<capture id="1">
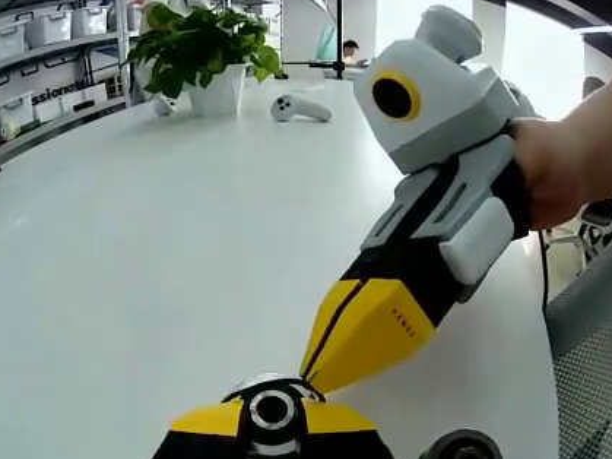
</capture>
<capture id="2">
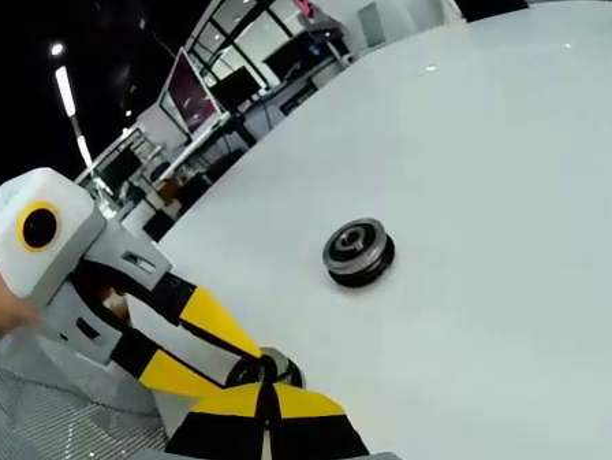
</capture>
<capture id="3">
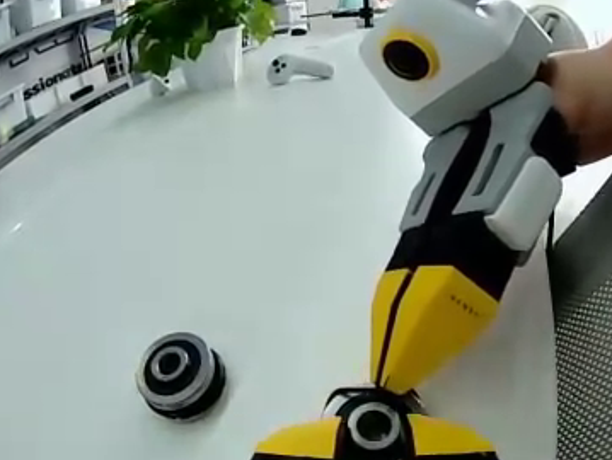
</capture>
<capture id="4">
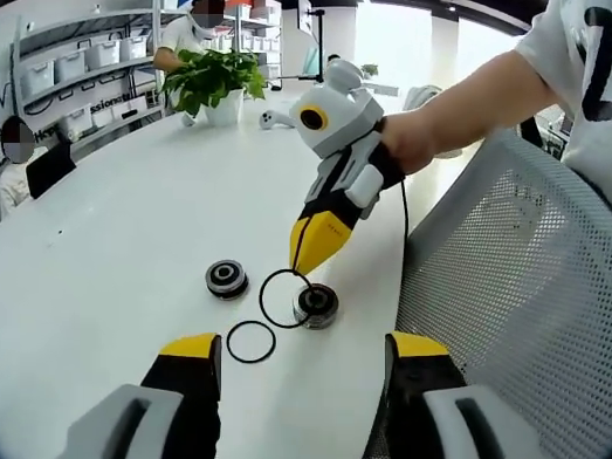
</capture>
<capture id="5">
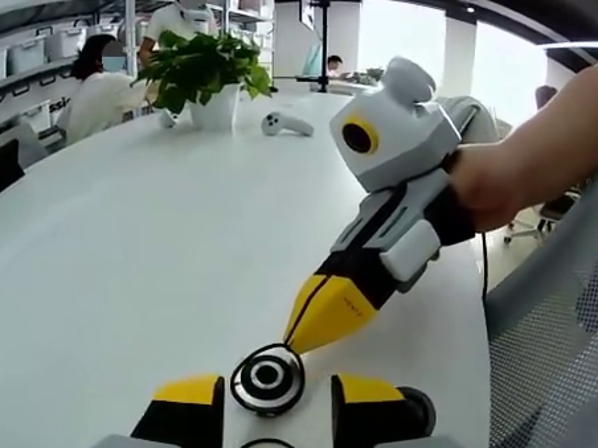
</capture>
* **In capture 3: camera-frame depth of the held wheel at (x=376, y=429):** 0.121 m
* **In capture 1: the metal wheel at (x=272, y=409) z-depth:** 0.117 m
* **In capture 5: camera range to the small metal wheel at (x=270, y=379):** 0.144 m
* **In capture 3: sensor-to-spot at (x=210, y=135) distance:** 0.471 m
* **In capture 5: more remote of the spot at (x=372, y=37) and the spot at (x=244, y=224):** the spot at (x=372, y=37)
